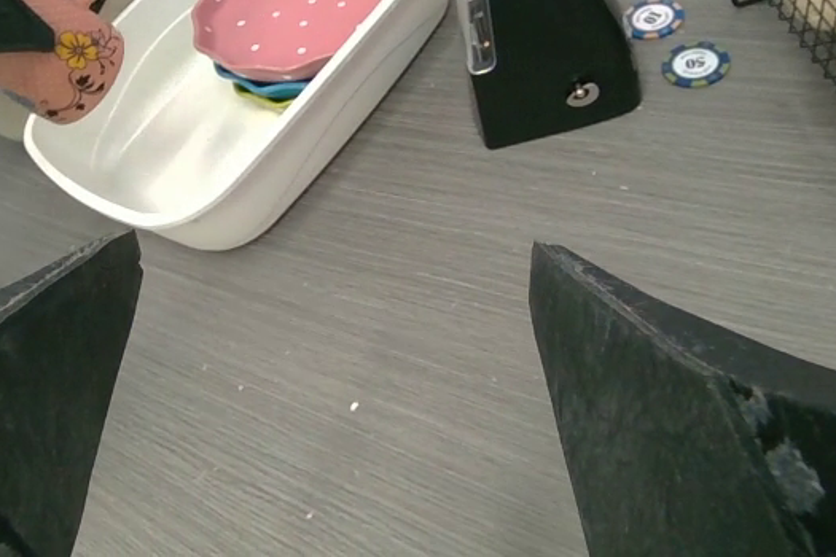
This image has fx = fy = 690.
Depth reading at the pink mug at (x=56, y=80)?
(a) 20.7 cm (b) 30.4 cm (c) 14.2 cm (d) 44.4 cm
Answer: (d)
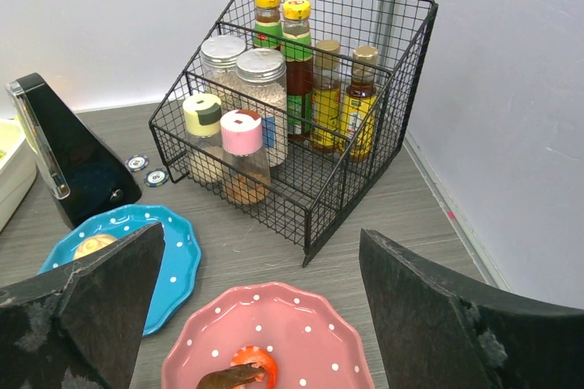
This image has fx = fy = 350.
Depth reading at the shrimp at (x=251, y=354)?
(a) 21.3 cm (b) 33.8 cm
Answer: (b)
